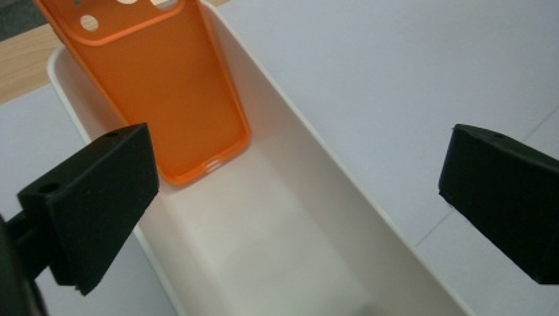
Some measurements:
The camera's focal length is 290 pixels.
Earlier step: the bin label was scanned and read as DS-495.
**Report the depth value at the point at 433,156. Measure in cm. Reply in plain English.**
25.1cm.

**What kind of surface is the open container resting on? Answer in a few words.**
A white, paper-like surface

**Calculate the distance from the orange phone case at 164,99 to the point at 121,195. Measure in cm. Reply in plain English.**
My estimate is 12.9cm.

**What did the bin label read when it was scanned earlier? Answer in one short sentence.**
The bin label read DS-495.

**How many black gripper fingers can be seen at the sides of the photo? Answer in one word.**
Two

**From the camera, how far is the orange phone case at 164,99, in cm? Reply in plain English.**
Close to 18.7cm.

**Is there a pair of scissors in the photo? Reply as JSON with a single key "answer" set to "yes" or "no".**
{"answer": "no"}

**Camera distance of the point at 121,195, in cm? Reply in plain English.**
7.2cm or so.

